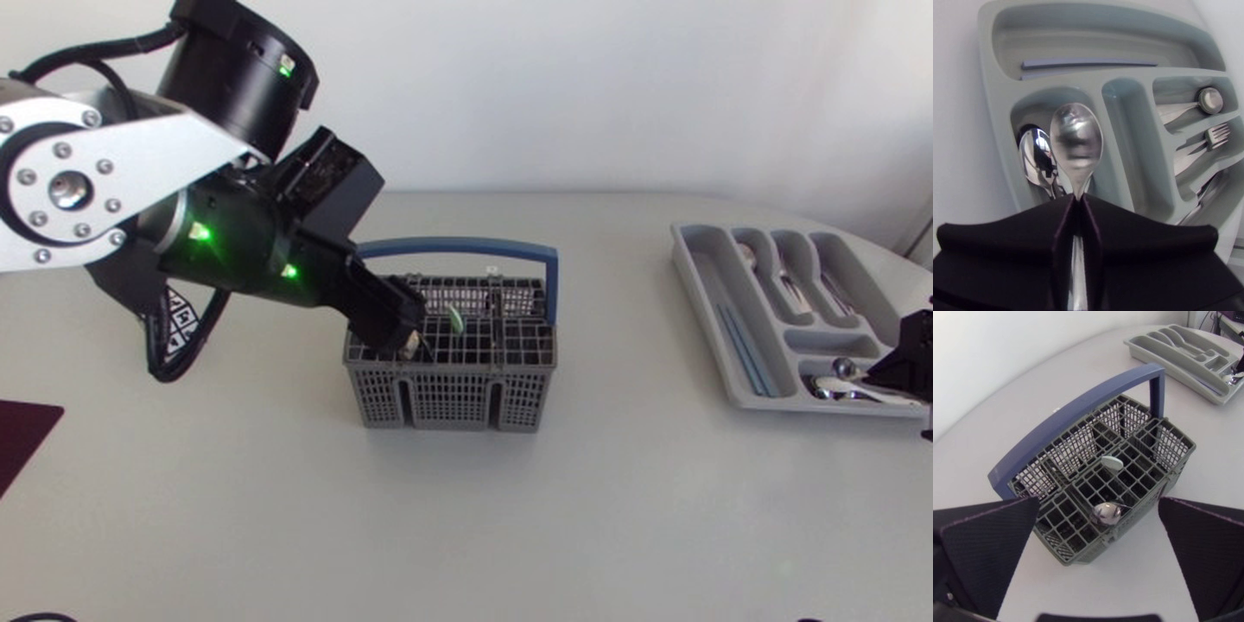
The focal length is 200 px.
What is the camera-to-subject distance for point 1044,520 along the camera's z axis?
0.214 metres

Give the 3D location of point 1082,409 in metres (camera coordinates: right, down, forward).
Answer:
(-0.005, -0.045, 0.153)

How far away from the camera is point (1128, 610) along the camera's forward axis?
0.240 meters

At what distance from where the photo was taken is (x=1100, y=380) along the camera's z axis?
50.5 cm

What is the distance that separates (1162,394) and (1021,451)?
178mm

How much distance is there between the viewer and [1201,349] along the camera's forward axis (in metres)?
0.526

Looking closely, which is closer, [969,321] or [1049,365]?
[969,321]

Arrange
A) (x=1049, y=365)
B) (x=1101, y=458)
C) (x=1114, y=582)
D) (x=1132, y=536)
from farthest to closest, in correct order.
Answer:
(x=1049, y=365) > (x=1132, y=536) > (x=1114, y=582) > (x=1101, y=458)

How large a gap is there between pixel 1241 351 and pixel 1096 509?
864 millimetres

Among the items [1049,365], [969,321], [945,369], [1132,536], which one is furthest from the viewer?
[1049,365]

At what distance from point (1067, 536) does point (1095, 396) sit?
0.145m

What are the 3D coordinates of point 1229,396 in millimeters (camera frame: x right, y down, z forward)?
(349, -169, 370)

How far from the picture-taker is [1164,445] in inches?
9.52

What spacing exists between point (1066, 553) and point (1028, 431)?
1.098 ft

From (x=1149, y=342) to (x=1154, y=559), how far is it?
1.984 ft

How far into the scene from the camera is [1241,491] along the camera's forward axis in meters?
0.290

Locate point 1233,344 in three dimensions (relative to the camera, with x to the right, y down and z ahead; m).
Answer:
(0.627, -0.521, 0.551)

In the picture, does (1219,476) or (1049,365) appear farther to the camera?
(1049,365)

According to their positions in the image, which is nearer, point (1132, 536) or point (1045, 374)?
point (1132, 536)

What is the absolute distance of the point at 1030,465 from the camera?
0.257 m

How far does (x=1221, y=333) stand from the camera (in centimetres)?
88.9

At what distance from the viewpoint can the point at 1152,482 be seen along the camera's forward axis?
8.57 inches

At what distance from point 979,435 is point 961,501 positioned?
193mm
